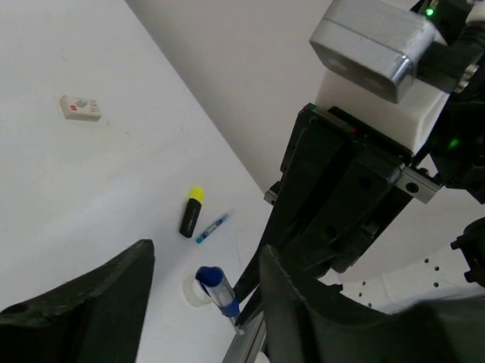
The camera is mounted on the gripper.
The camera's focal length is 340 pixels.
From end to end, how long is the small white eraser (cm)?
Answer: 6
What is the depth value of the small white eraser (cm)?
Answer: 51
